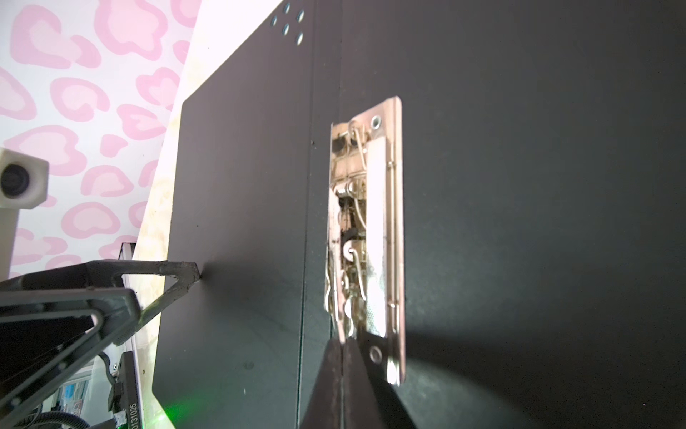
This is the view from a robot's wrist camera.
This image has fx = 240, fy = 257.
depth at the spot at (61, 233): 40.6 centimetres
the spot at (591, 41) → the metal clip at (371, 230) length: 7.9 centimetres
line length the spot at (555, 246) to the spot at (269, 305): 12.9 centimetres
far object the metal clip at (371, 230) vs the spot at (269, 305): the spot at (269, 305)
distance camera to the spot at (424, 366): 8.1 centimetres
